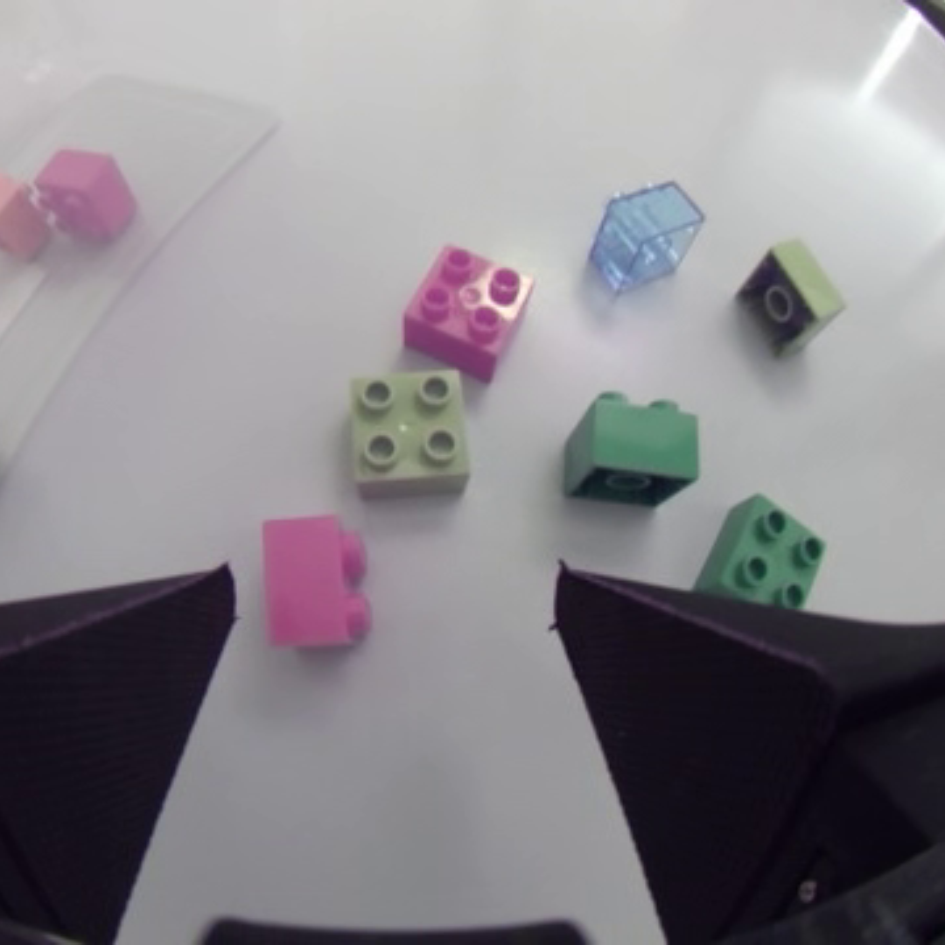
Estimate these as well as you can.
- Identify the direction, left or right, in which the pink brick at <316, 552> must move to be horizontally centred in the picture.
[A] right
[B] left
- A
- If the robot picked up the green brick at <631, 450>, would it need to carry it left or right to reach the lime brick at <408, 405>?
[A] right
[B] left
- B
- With the gripper fingers opening to 0.02 m, is the lime brick at <408, 405> narrow enough to fit between them?
[A] Yes
[B] No
- B
- Should the pink brick at <316, 552> go down or up in the frame in order to reach the lime brick at <408, 405>?
[A] down
[B] up
- B
